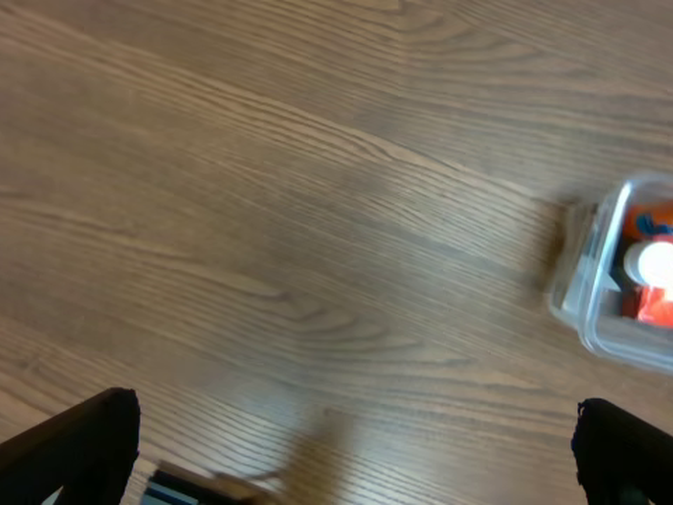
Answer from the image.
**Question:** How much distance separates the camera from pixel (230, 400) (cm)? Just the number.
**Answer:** 43.4

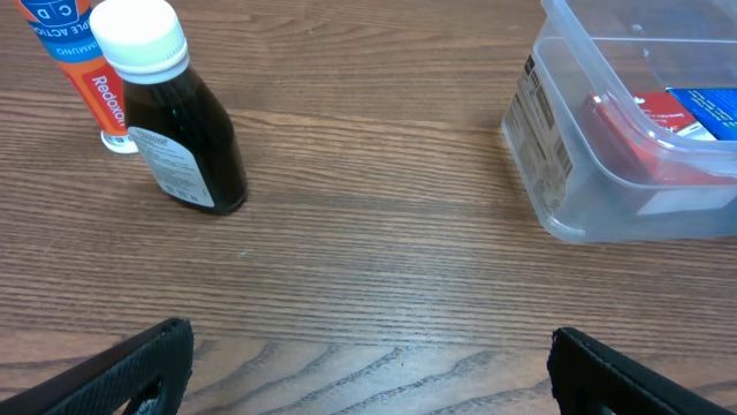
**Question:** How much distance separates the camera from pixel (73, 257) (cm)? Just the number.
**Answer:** 19.8

